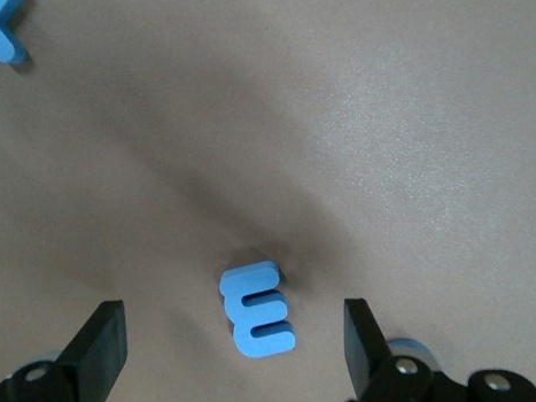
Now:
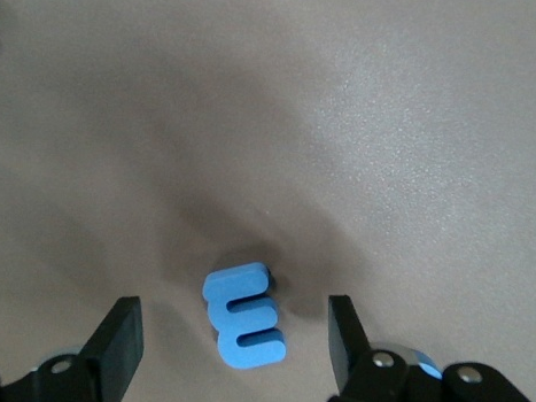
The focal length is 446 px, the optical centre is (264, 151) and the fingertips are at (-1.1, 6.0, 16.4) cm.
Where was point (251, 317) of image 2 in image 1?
[264, 310]
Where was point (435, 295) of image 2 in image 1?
[431, 290]
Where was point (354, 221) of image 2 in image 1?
[356, 222]
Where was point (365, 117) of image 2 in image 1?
[366, 128]
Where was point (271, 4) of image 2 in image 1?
[273, 16]
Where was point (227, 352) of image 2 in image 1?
[242, 342]
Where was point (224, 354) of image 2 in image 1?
[239, 344]
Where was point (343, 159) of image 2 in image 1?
[346, 166]
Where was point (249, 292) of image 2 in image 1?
[262, 287]
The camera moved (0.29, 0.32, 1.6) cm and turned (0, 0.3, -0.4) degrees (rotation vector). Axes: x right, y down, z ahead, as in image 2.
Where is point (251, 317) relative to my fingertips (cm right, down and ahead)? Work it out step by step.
Same point in image 1: (264, 310)
Lens distortion: small, but the shift is too small to rely on once the turn is undone
Estimated depth ≈ 15.5 cm
Right of the camera = (x - centre x) × depth / focal length = (251 - 264) × 15.5 / 446 = -0.5 cm
Down from the camera = (y - centre y) × depth / focal length = (317 - 151) × 15.5 / 446 = 5.8 cm
Offset = (right, down, depth) - fingertips = (-0.5, 5.8, 15.5) - (-1.1, 6.0, 16.4) = (0.6, -0.2, -0.9) cm
Between the fingers? yes
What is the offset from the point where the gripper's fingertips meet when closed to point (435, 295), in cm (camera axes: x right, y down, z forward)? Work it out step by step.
Same point in image 1: (431, 290)
Lens distortion: small
With the camera's turn undone = (431, 290) rotated by (0, -0.3, 0.4) degrees = (427, 291)
Shift in x = 427 - 435 = -8 px, too small to triangulate
Estimated depth ≈ 15.9 cm
Right of the camera = (x - centre x) × depth / focal length = (435 - 264) × 15.9 / 446 = 6.1 cm
Down from the camera = (y - centre y) × depth / focal length = (295 - 151) × 15.9 / 446 = 5.1 cm
Offset = (right, down, depth) - fingertips = (6.1, 5.1, 15.9) - (-1.1, 6.0, 16.4) = (7.2, -0.9, -0.5) cm
Between the fingers? no
